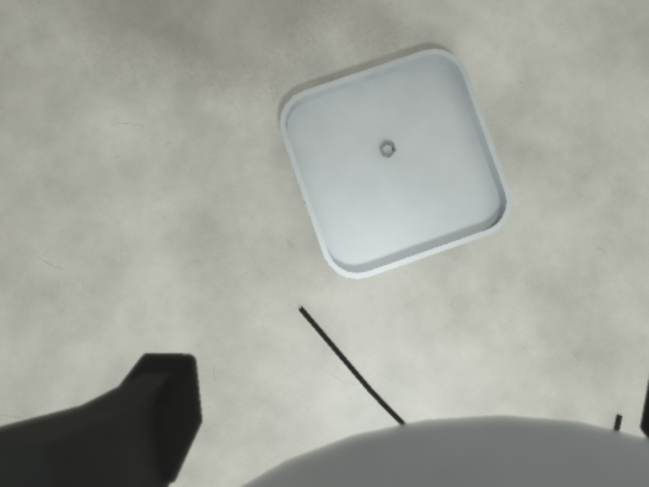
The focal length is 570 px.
* **depth of the nut at 391,145:** 0.37 metres
* **depth reading for the tray at 408,187:** 0.37 metres
* **distance from camera to pixel 438,204:** 0.37 metres
* **depth of pixel 175,314:** 0.37 metres
* **pixel 551,115 depth:** 0.38 metres
